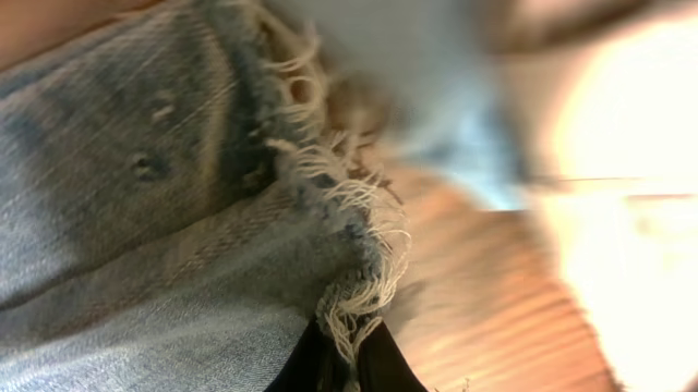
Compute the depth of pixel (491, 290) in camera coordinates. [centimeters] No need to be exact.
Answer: 11 cm
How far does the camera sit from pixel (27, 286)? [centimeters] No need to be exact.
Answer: 7 cm
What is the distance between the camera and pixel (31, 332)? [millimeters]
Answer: 79 mm
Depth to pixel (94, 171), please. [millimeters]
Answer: 65 mm
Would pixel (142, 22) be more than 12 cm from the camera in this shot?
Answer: No
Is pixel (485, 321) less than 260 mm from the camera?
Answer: Yes
